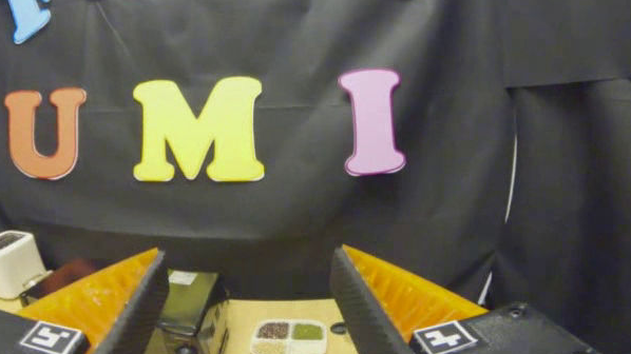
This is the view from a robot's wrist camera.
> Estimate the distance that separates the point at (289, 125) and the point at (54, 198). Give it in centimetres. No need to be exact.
74
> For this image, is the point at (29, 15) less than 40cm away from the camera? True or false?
False
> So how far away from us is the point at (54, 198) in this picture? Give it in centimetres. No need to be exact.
79
